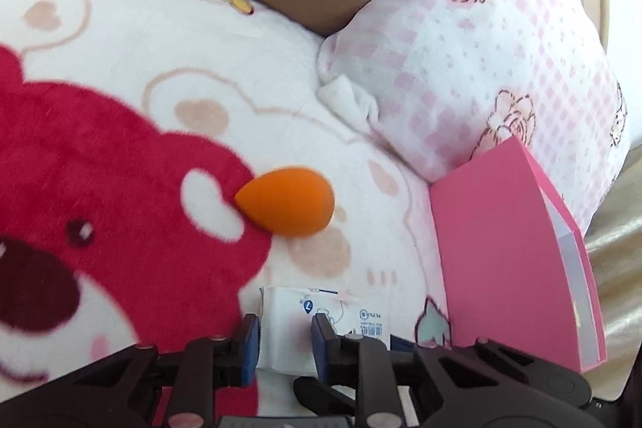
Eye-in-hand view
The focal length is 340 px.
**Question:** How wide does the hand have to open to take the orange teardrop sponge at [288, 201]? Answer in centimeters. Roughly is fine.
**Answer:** 4 cm

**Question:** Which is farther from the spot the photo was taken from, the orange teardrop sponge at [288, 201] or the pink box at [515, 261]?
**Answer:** the pink box

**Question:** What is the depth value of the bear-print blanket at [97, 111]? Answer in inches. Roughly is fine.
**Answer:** 6 in

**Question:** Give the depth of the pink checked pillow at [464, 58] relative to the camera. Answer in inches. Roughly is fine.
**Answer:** 10 in

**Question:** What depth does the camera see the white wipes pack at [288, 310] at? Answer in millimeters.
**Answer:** 153 mm

